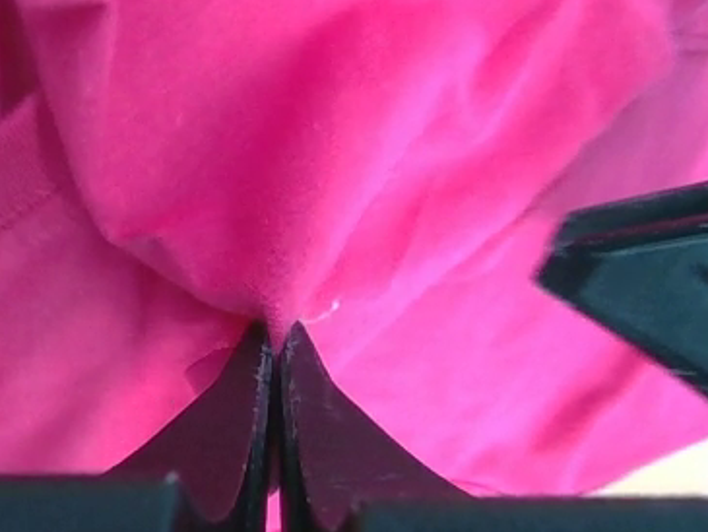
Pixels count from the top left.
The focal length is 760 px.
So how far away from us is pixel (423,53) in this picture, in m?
0.168 metres.

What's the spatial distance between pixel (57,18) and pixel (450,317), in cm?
14.7 centimetres.

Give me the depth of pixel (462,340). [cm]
24.0 centimetres.

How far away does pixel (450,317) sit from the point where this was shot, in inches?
9.1 inches.

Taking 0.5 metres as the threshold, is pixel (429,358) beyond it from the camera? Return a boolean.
False

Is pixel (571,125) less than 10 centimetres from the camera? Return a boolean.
False

